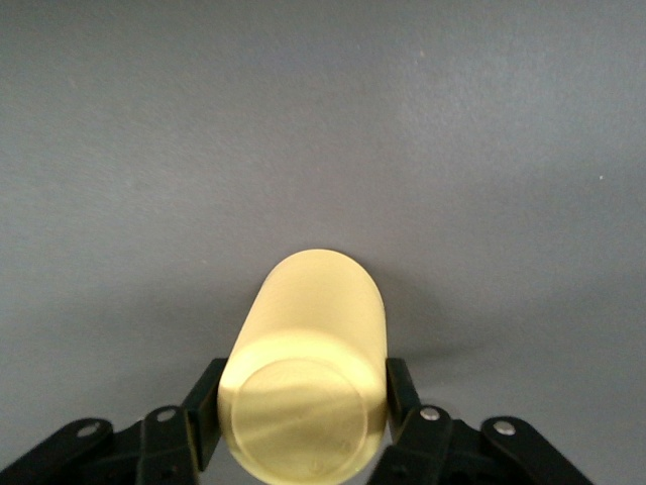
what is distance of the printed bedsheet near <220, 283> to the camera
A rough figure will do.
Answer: not in the image
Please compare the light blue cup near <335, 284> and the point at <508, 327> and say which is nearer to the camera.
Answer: not found
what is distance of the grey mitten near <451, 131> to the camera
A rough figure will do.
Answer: not visible
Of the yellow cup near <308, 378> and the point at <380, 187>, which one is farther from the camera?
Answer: the point at <380, 187>
